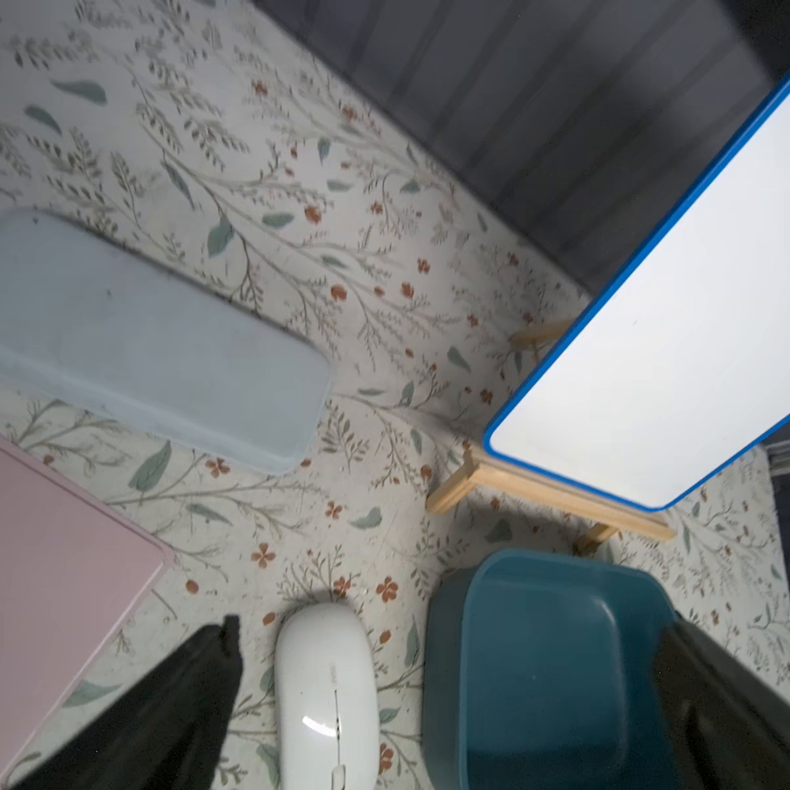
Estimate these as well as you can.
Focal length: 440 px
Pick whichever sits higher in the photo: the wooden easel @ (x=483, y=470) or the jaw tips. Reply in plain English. In the photo, the wooden easel @ (x=483, y=470) appears higher than the jaw tips.
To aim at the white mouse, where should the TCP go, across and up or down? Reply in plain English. Slide 6.8 cm to the left and 16.6 cm down.
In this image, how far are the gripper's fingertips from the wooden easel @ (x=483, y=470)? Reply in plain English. The wooden easel @ (x=483, y=470) is 20.9 cm away.
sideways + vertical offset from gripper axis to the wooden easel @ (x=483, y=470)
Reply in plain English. To center the wooden easel @ (x=483, y=470) on the tool axis, the gripper moves 2.9 cm to the right and 9.2 cm down.
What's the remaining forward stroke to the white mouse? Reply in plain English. 10.1 cm forward.
